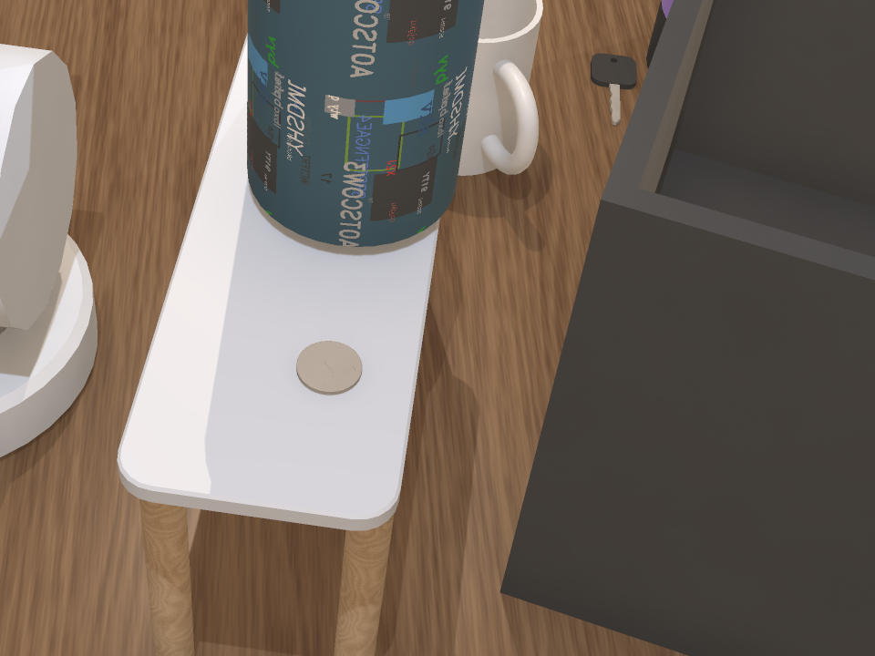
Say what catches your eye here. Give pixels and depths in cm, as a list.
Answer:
- coin (329,367): 44.9 cm

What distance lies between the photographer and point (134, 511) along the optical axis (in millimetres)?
589

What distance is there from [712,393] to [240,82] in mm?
211

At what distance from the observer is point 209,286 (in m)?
0.47

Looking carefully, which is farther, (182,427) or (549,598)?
(549,598)

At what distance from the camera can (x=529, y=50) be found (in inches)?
27.45

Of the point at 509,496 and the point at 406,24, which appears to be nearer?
the point at 406,24

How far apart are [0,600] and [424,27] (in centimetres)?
28.9

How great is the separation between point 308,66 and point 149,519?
0.15 metres

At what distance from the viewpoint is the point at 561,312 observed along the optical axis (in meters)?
0.69

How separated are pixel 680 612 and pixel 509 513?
3.50 inches

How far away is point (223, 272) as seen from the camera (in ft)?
1.55

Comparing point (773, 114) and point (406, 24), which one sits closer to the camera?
point (406, 24)

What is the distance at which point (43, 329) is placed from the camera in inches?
23.67

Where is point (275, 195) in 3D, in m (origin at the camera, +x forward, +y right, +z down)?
(0.475, -0.053, -0.044)

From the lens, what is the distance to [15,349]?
59.3 centimetres

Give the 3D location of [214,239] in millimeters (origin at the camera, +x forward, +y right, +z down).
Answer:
(483, -75, -30)

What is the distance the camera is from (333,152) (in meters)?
0.45
